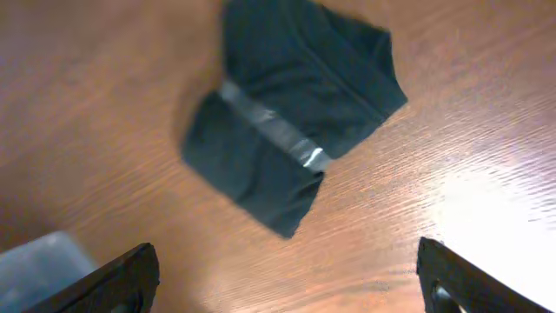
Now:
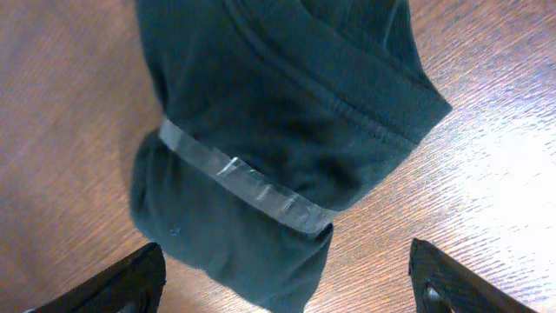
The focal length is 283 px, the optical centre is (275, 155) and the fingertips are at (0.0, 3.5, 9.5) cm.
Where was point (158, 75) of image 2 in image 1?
[227, 54]
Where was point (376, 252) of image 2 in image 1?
[350, 206]
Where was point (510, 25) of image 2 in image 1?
[450, 62]
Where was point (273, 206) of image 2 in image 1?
[289, 145]
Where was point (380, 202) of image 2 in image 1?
[358, 168]
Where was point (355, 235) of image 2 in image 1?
[338, 190]
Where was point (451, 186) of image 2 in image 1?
[406, 161]
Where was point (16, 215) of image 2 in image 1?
[79, 144]
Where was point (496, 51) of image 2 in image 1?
[441, 76]
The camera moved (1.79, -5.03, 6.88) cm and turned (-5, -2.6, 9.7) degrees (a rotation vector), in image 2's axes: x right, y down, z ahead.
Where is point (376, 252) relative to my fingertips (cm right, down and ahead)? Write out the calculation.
Same point in image 1: (350, 206)
Lens distortion: small
Without the rotation = (350, 206) rotated by (5, 2.6, -9.7) degrees = (369, 167)
Parallax in y = 167 - 252 = -85 px
Pixels from centre = 167 - 155 = 12 px
Depth = (focal length * move down - pixels from centre * move ahead) / parallax = (283 * (-5.03) - 12 * 6.88) / (-85) = (-1423.49 - 82.56) / (-85) = -1506.05 / (-85) = 17.7 cm
Right of the camera = (x - centre x) * depth / focal length = (376 - 275) * 17.7 / 283 = 6.3 cm
Down from the camera = (y - centre y) * depth / focal length = (252 - 155) * 17.7 / 283 = 6.1 cm
From the fingertips = (right, down, depth) - fingertips = (6.3, 6.1, 17.7) - (0.0, 3.5, 9.5) = (6.3, 2.6, 8.2) cm
Would closing now pinch that exact spot? no
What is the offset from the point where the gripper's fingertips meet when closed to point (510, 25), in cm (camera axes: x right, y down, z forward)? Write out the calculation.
Same point in image 1: (450, 62)
Lens distortion: small
Without the rotation = (450, 62) rotated by (5, 2.6, -9.7) degrees = (454, -1)
Parallax in x = 454 - 510 = -56 px
Pixels from centre = 454 - 275 = 179 px
Depth = (focal length * move right - pixels from centre * move ahead) / parallax = (283 * 1.79 - 179 * 6.88) / (-56) = (506.57 - 1231.52) / (-56) = -724.95 / (-56) = 12.9 cm
Right of the camera = (x - centre x) * depth / focal length = (510 - 275) * 12.9 / 283 = 10.7 cm
Down from the camera = (y - centre y) * depth / focal length = (25 - 155) * 12.9 / 283 = -5.9 cm
From the fingertips = (right, down, depth) - fingertips = (10.7, -5.9, 12.9) - (0.0, 3.5, 9.5) = (10.7, -9.4, 3.4) cm
Would closing now pinch that exact spot? no
